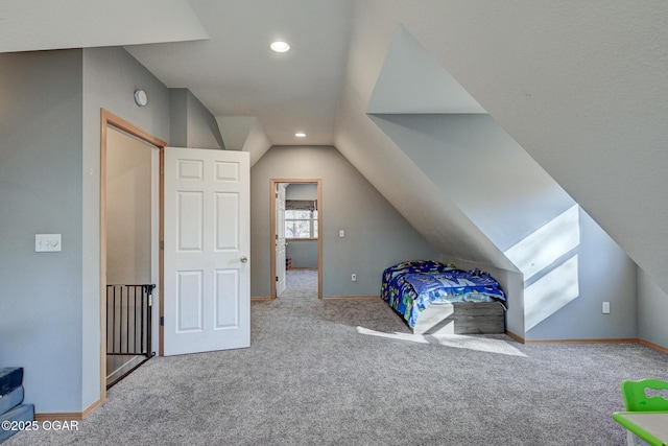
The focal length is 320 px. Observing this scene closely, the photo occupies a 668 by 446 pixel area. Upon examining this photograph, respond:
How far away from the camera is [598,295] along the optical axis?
3.43 m

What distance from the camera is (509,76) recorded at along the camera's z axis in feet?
4.34

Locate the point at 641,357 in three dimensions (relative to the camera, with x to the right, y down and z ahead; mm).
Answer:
(2869, 1257, 2996)

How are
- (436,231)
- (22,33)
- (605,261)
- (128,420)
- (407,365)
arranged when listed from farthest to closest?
(436,231) > (605,261) > (407,365) > (128,420) > (22,33)

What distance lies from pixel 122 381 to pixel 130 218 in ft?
4.96

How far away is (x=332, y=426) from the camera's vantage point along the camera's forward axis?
1.96 meters

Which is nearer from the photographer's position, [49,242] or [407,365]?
[49,242]

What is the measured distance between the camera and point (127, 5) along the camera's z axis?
1747 millimetres

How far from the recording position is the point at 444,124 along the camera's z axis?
320 centimetres

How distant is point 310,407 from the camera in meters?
2.17

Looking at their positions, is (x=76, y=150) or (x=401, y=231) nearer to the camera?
(x=76, y=150)

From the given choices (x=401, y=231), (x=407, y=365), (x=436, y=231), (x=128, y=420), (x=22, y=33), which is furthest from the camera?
(x=401, y=231)

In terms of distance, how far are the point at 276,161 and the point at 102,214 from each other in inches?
139

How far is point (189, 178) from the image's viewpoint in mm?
3211

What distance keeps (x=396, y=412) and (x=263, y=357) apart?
4.65 ft

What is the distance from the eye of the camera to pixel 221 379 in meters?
2.60

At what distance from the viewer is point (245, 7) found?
2020 mm

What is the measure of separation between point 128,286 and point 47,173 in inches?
58.2

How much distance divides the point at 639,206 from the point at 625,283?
9.89 ft

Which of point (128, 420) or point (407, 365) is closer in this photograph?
point (128, 420)

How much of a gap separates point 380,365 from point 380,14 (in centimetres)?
267

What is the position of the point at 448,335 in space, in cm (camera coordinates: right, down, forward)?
(130, 129, 366)

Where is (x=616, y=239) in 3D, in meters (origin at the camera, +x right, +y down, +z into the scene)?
(1.35, 0.08, 1.54)
